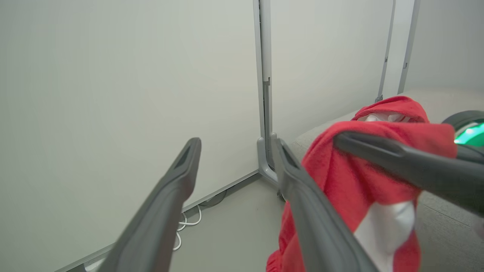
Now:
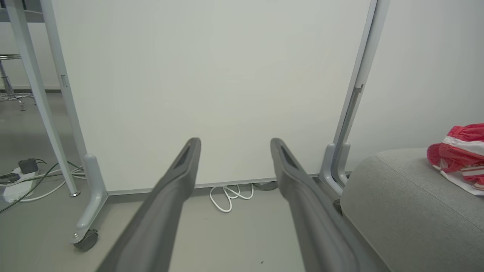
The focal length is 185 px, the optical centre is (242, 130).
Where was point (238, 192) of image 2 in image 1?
[185, 220]
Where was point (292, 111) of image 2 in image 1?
[211, 120]
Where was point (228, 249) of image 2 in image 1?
out of view
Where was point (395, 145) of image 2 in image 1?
[313, 120]
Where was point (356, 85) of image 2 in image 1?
[264, 78]
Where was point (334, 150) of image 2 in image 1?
[264, 142]
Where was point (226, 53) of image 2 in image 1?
[110, 79]
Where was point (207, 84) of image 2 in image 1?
[99, 120]
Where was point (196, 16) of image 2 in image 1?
[53, 45]
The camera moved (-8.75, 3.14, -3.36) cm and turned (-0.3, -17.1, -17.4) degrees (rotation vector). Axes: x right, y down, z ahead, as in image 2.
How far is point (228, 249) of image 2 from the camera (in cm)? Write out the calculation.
Match in image 1: out of view, so can't triangulate
Depth by eye: about 59.5 cm
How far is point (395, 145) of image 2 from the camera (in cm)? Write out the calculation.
Match in image 1: (313, 120)
Lens distortion: small
With the camera's turn undone = (313, 120) rotated by (0.3, 17.1, 17.4) degrees = (386, 152)
Parallax in x = 386 - 395 = -9 px, too small to triangulate
Depth by eye: about 89.9 cm
